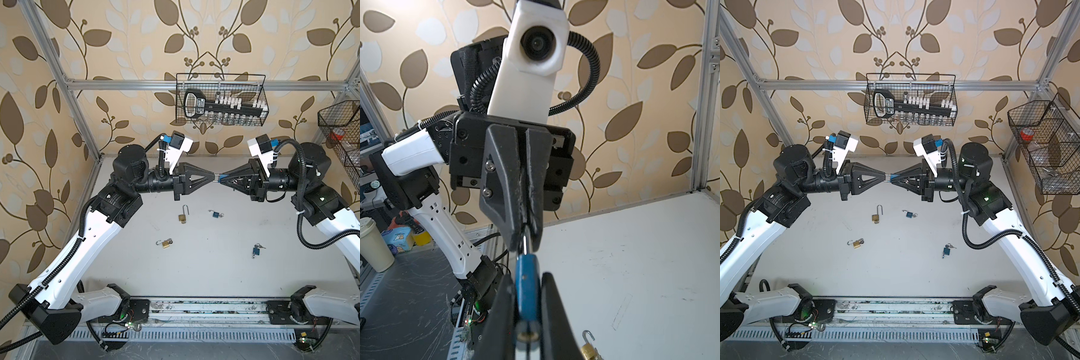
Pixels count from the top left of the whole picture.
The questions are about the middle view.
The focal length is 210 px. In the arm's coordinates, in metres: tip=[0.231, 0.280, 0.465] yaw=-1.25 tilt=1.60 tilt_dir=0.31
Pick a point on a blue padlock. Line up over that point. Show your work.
Blue padlock: at (526, 288)
Where the gripper would land: (526, 285)
Offset right in the image ~ 0.002 m
Offset up in the image ~ -0.009 m
Image right, in the arm's axes = (cos(yaw), sin(yaw)) = (cos(-1.25), sin(-1.25)) = (0.315, -0.949)
Image up, in the arm's axes = (-sin(yaw), cos(yaw)) = (0.949, 0.315)
Move = offset right * image right + offset up * image up = 0.002 * (0.315, -0.949) + (-0.009) * (0.949, 0.315) = (-0.008, -0.005) m
Goal = tip + move = (0.231, 0.280) + (-0.008, -0.005) = (0.223, 0.275) m
Distance to move = sqrt((-0.008)**2 + (-0.005)**2) = 0.009 m
Already lined up (within 0.02 m)? 0.009 < 0.02, so yes
